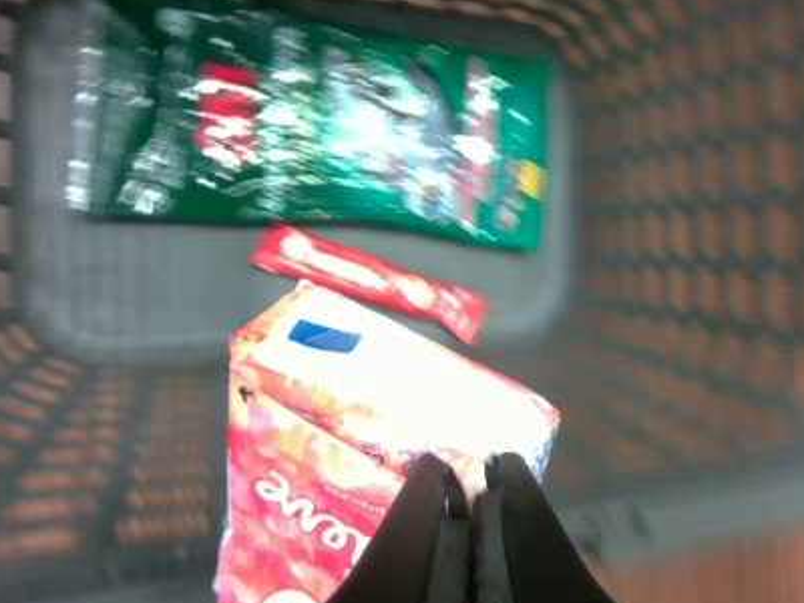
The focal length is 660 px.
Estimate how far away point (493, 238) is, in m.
0.449
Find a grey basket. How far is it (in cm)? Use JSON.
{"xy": [716, 316], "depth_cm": 36.3}
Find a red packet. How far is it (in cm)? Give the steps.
Position in the image: (296, 254)
Endpoints: (262, 241), (483, 322)
Size in the image = sqrt((483 - 262)^2 + (322 - 241)^2) = 235 px
True size ≈ 15.5 cm
Depth = focal length * true size / size in the image = 660 * 15.5 / 235 = 43.5 cm
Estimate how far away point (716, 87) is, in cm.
36.1
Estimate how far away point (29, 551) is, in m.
0.210
